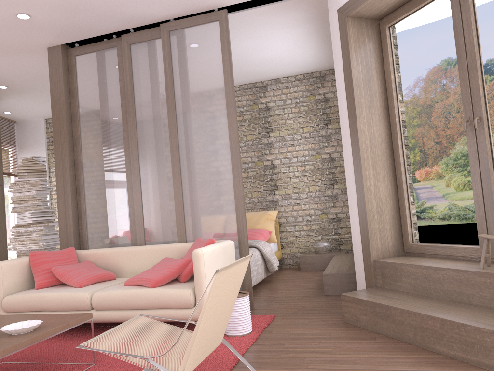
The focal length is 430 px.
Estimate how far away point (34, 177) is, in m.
6.125
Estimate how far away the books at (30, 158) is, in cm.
614.6
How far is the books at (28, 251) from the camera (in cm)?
603.1
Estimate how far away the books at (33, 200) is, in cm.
611.2
